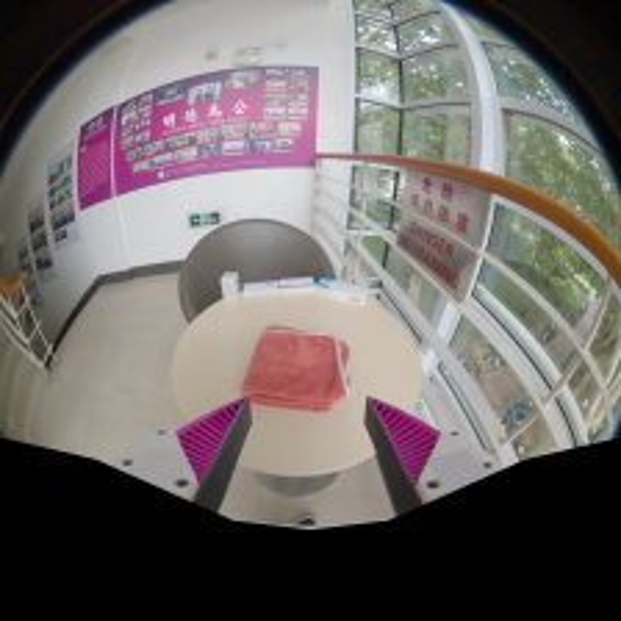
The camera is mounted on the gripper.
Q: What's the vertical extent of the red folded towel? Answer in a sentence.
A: In this pose, the height of the red folded towel is 5.7 cm.
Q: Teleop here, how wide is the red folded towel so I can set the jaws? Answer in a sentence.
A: The red folded towel measures 19.6 cm across.
